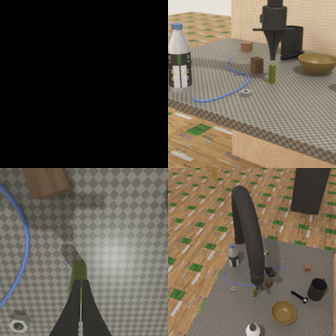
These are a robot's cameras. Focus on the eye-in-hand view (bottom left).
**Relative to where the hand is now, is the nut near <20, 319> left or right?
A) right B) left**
B) left

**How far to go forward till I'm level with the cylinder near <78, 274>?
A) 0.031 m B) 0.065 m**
A) 0.031 m

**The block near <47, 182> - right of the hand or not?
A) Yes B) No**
B) No

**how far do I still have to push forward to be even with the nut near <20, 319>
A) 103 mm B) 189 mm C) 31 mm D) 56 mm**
D) 56 mm

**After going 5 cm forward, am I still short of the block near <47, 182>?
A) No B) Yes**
A) No

